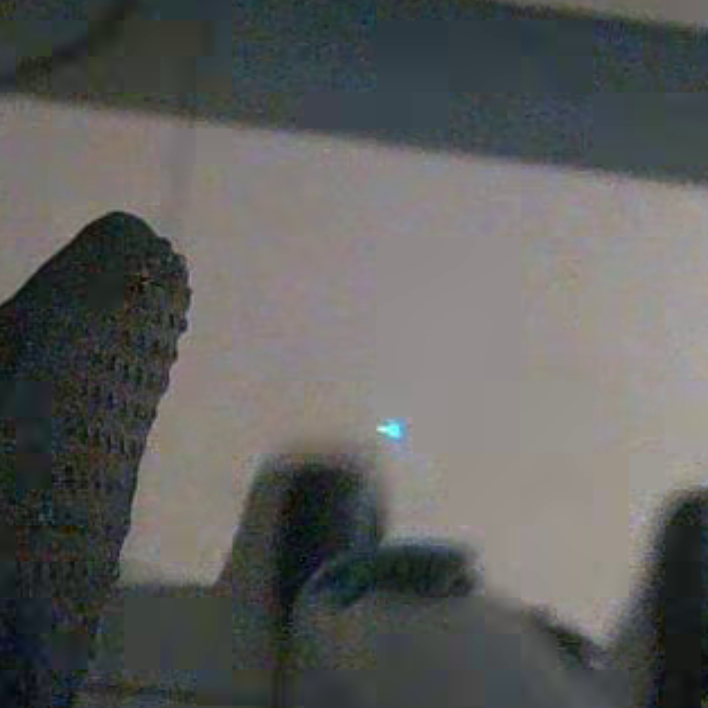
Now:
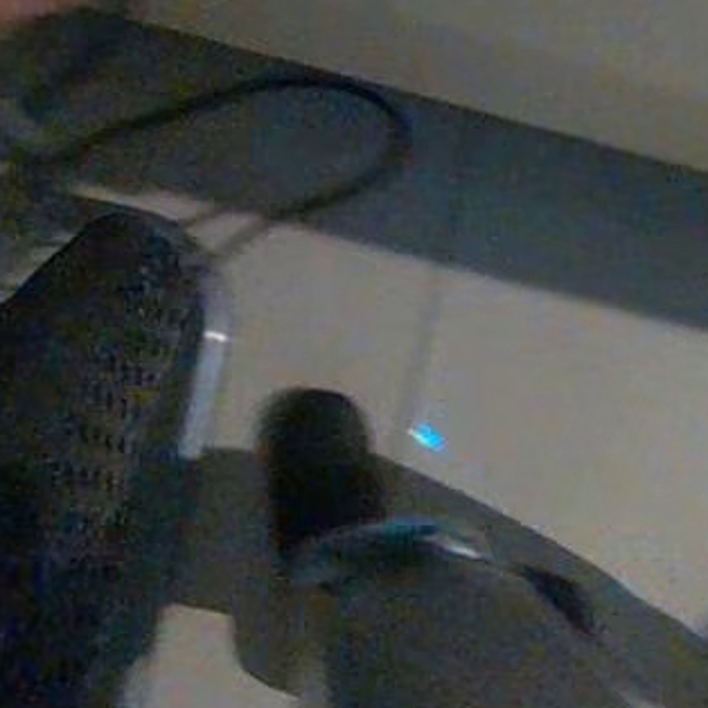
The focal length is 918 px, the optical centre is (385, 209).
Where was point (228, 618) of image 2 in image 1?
hidden
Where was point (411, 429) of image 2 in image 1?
hidden
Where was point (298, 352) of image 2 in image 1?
[50, 214]
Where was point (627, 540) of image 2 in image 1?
[389, 348]
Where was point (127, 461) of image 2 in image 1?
on the gripper
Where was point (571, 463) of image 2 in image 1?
[327, 284]
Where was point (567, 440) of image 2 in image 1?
[321, 264]
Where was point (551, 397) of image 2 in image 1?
[301, 226]
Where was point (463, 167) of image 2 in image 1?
[192, 20]
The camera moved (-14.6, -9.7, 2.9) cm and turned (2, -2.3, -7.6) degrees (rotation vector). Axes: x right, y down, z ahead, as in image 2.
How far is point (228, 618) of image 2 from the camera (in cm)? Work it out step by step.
In image 1: hidden, so can't triangulate
Estimated depth ≈ 56.8 cm
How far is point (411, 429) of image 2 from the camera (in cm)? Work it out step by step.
In image 1: hidden, so can't triangulate
Estimated depth ≈ 59.8 cm
